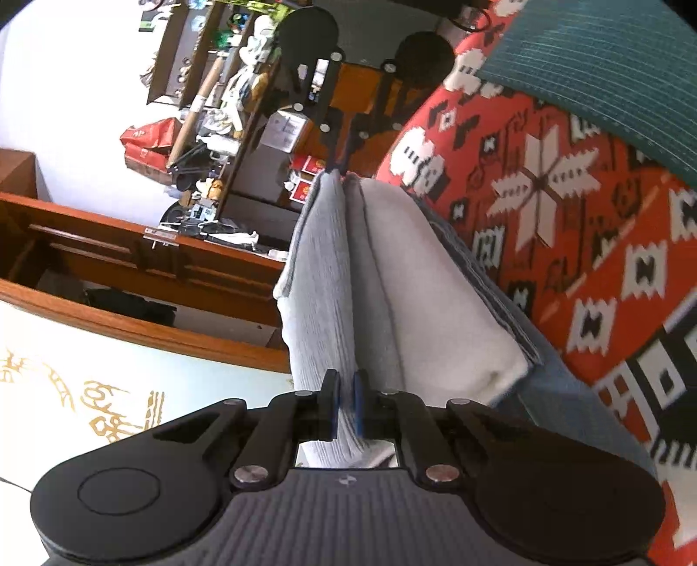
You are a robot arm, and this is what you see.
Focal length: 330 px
**Question:** How far away from the viewer does point (x=273, y=465) sit (millimetres)? Leave out the unit.
**Answer:** 62

**Question:** please estimate depth for point (x=320, y=267)
Give it in millimetres. Leave out the unit.
**Answer:** 208

**Question:** Tell me how far into the scene point (x=570, y=376) sits, measured from the camera. Give it in millimetres. Leave out the unit.
**Answer:** 133

**Question:** Please tell me the depth of point (x=329, y=385) as seen from the camera. Give it in millimetres. Leave out the unit.
**Answer:** 119

**Question:** Q: distance between point (x=320, y=267) and point (x=245, y=207) (millimetres)? Leave out the unit.
**Answer:** 1850

